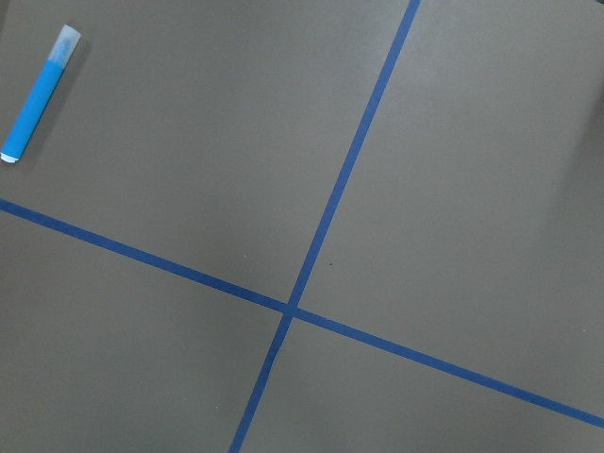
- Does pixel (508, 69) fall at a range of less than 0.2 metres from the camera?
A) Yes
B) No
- B
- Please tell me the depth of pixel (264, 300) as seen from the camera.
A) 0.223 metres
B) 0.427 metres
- B
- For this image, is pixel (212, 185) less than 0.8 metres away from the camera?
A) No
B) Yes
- B
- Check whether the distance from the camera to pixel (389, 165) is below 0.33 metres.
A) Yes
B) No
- B
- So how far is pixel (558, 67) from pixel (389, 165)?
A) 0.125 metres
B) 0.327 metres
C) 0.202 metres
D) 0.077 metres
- C
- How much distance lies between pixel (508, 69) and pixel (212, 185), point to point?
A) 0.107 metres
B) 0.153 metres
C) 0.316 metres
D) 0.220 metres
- C
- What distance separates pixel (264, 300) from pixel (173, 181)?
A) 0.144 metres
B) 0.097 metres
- A
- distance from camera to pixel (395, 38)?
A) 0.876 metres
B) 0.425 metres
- B
